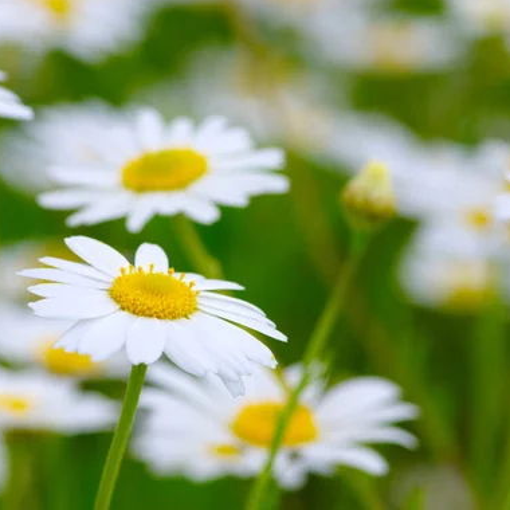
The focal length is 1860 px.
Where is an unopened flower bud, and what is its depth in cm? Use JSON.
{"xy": [369, 197], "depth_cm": 28.4}
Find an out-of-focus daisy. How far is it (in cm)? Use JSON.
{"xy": [252, 420], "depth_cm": 28.9}
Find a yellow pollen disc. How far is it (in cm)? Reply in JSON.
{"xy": [153, 294], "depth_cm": 24.4}
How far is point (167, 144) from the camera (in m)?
0.31
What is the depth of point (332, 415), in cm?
29.3
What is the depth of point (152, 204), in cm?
28.9
